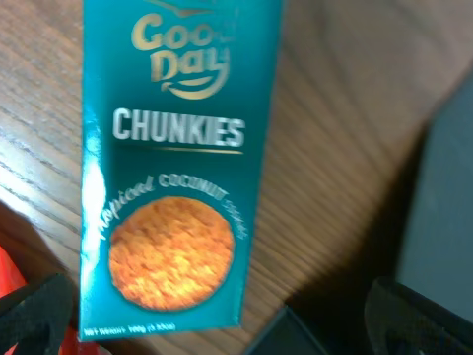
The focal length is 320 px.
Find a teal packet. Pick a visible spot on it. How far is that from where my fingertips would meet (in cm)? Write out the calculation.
Where the fingertips would meet: pixel (213, 291), depth ≈ 9.5 cm
Teal packet: pixel (181, 53), depth ≈ 12.6 cm
Ahead = object depth - fingertip depth = 12.6 - 9.5 = 3.1 cm
Right of the fingertips ≈ -1.3 cm
Down from the fingertips ≈ -8.3 cm
Straight-line distance = √(ahead² + right² + down²) = √(3.1² + (-1.3)² + (-8.3)²) = 9.0 cm
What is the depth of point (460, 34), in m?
0.212
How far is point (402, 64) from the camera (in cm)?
20.5
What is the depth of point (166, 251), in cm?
14.4
